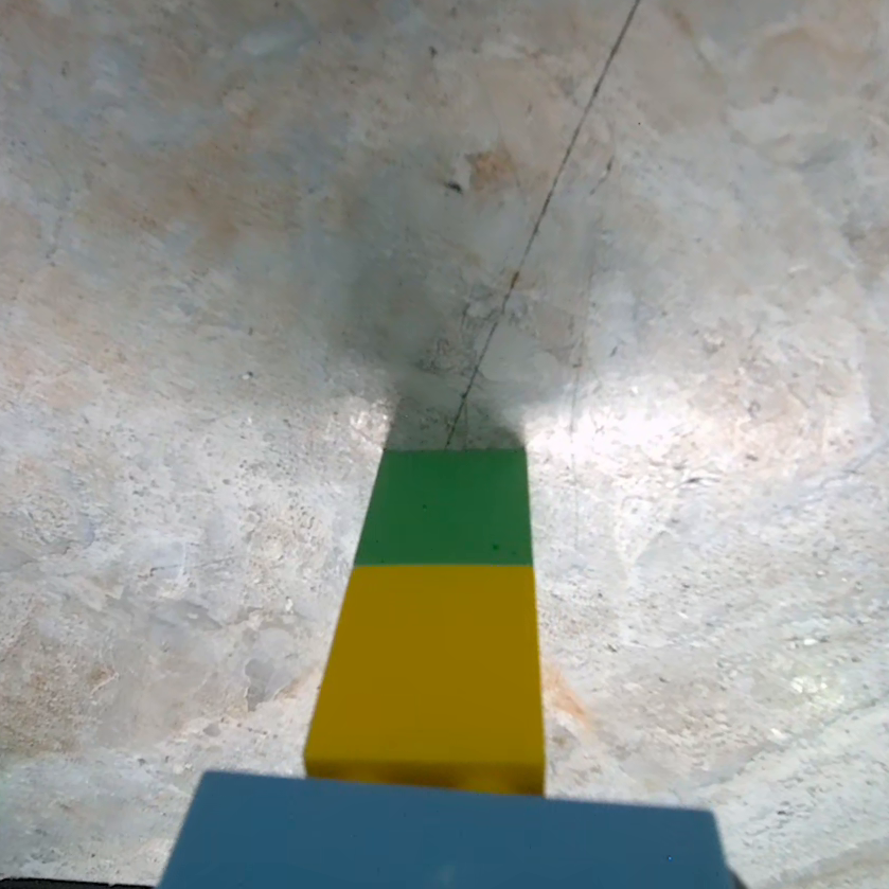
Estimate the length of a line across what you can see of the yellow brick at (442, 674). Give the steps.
Actual span ≈ 3.0 cm
Edges: (327, 667), (539, 680)
Span in pixels = √((539 − 327)² + (680 − 667)²) = 212 px
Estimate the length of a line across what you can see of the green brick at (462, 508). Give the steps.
Actual span ≈ 3.0 cm
Edges: (368, 508), (528, 508)
Span in pixels = 528 − 368 = 160 px
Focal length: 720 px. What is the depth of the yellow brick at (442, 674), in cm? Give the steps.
Distance from the camera = focal length × actual span / span in pixels = 720 × 3.0 / 212 = 10.2 cm
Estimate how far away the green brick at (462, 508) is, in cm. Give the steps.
Distance from the camera = focal length × actual span / span in pixels = 720 × 3.0 / 160 = 13.5 cm
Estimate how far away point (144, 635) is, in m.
0.188
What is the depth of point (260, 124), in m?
0.125
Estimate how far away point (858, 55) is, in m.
0.114
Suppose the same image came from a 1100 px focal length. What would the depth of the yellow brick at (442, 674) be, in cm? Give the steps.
Distance from the camera = focal length × actual span / span in pixels = 1100 × 3.0 / 212 = 15.6 cm
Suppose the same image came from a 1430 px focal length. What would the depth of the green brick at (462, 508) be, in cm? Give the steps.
Distance from the camera = focal length × actual span / span in pixels = 1430 × 3.0 / 160 = 26.8 cm
